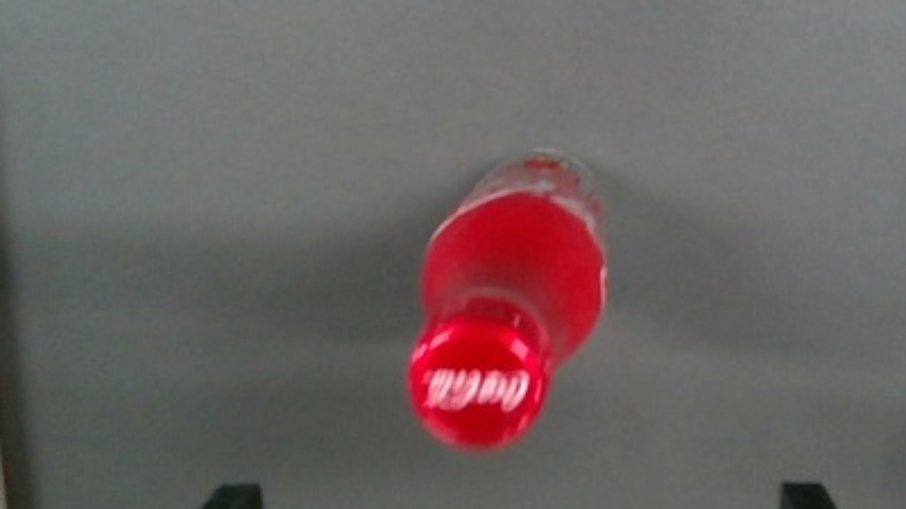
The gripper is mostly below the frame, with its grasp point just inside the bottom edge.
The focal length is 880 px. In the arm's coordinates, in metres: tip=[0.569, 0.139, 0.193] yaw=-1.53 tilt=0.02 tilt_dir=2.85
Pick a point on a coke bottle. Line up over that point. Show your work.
Coke bottle: pixel (515, 272)
Going straight down, the gripper lands at: (519, 453)
Error right in the image ≈ -0.003 m
Error up in the image ≈ 0.029 m
Image right, in the arm's axes = (cos(yaw), sin(yaw)) = (cos(-1.53), sin(-1.53)) = (0.041, -0.999)
Image up, in the arm's axes = (-sin(yaw), cos(yaw)) = (0.999, 0.041)
Move = error right × image right + error up × image up = -0.003 × (0.041, -0.999) + 0.029 × (0.999, 0.041) = (0.029, 0.004) m
Goal = tip + move = (0.569, 0.139) + (0.029, 0.004) = (0.598, 0.143) m
Length of the move = √(0.029² + 0.004²) = 0.029 m
Lined up before moving (within 0.02 m)? 0.029 ≥ 0.02, so no
